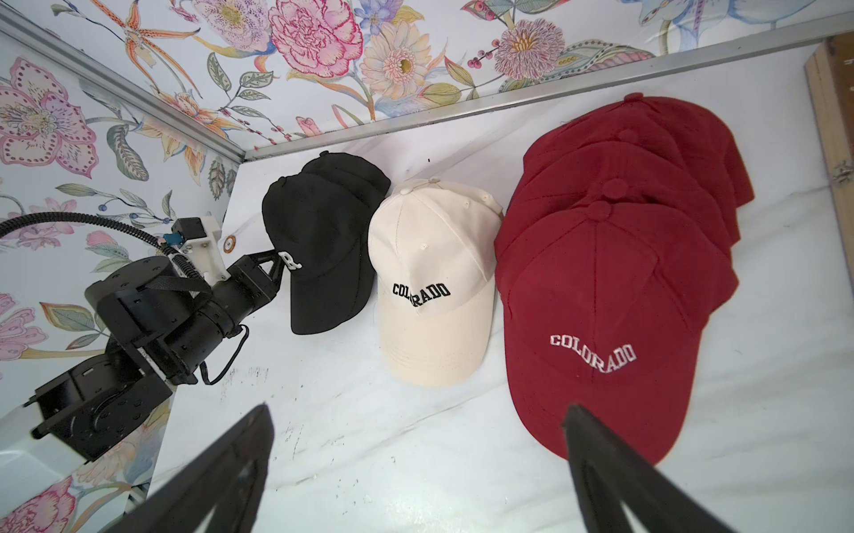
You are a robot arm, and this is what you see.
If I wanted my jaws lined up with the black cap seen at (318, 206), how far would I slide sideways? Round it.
Something like 15 centimetres to the left.
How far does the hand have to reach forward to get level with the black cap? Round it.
36 centimetres ahead.
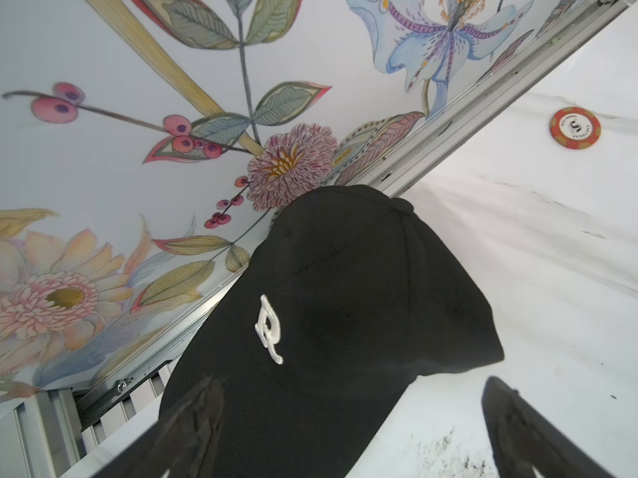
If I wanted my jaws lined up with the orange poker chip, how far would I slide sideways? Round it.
Something like 20 centimetres to the right.
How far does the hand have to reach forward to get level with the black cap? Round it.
5 centimetres ahead.
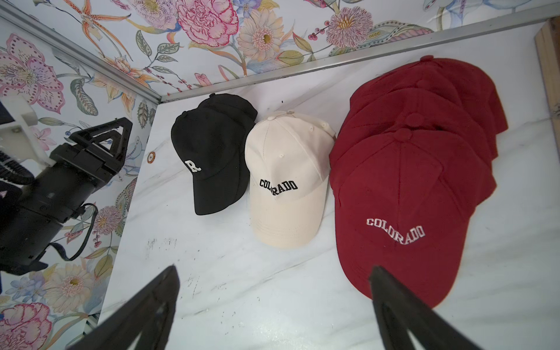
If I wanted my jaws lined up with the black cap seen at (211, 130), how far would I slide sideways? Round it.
Something like 14 centimetres to the left.
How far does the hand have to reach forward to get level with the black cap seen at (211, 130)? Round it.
36 centimetres ahead.
